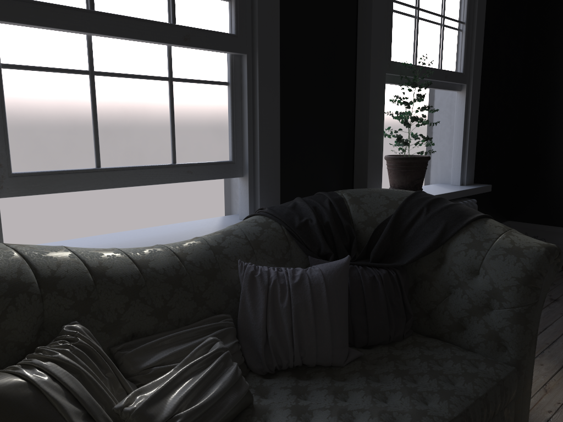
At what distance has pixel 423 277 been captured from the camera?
98.8 inches

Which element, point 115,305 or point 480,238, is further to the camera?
point 480,238

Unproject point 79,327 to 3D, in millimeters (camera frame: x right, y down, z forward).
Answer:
(-671, 357, 1623)

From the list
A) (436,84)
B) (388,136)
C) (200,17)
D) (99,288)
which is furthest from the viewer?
(436,84)

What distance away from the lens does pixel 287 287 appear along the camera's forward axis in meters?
2.11

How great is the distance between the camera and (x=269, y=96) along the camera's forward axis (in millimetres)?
2961

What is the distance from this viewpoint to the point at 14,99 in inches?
82.8

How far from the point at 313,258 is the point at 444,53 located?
2961 millimetres

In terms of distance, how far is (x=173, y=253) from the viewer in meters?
2.14

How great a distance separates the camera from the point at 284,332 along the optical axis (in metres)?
2.06

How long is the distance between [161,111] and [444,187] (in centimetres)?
312

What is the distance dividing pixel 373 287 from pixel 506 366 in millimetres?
674

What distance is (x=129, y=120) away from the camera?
2.48 meters

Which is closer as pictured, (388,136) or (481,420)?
(481,420)

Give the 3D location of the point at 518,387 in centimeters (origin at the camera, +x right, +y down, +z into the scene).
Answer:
(108, 76, 222)

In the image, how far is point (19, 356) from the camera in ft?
5.07

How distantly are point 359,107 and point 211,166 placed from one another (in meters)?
1.46

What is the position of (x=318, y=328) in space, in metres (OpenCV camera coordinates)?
(0.16, 0.46, 2.08)

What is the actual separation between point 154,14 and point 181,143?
664 mm

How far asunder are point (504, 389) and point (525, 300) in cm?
40

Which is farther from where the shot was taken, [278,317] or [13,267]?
[278,317]

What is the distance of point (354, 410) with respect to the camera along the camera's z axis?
1790 mm

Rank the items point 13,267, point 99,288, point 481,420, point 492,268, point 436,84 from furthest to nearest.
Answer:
point 436,84 → point 492,268 → point 481,420 → point 99,288 → point 13,267
